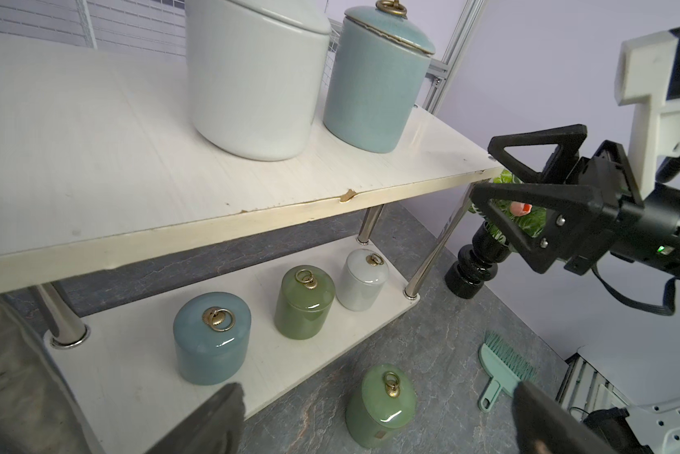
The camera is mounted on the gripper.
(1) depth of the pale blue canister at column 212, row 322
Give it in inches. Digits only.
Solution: 11.5
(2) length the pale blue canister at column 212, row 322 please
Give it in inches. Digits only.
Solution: 3.9
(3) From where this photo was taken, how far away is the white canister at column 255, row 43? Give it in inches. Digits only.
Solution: 5.2
